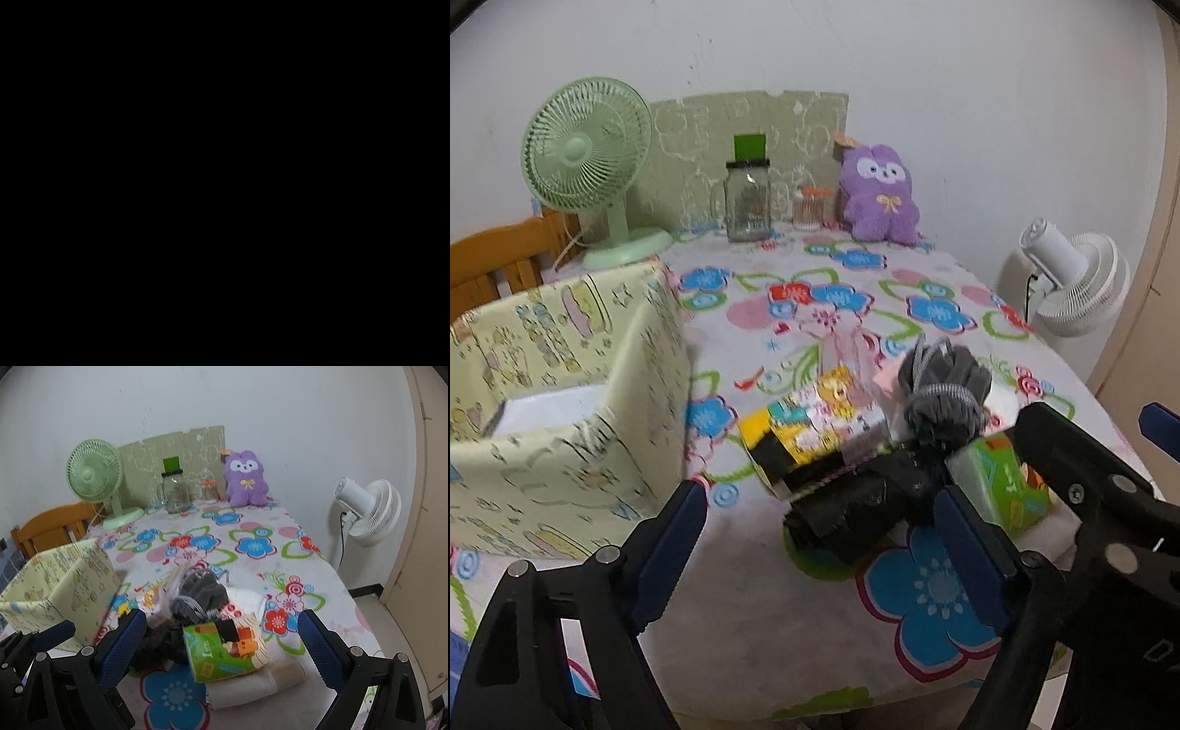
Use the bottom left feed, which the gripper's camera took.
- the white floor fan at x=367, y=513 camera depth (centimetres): 54.3
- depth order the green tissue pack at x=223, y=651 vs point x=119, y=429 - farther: point x=119, y=429
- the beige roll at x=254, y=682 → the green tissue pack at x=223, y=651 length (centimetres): 4.1
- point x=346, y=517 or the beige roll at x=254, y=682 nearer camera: beige roll at x=254, y=682
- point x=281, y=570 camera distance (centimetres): 29.9
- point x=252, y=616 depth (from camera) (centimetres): 18.1
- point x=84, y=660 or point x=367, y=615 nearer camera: point x=84, y=660
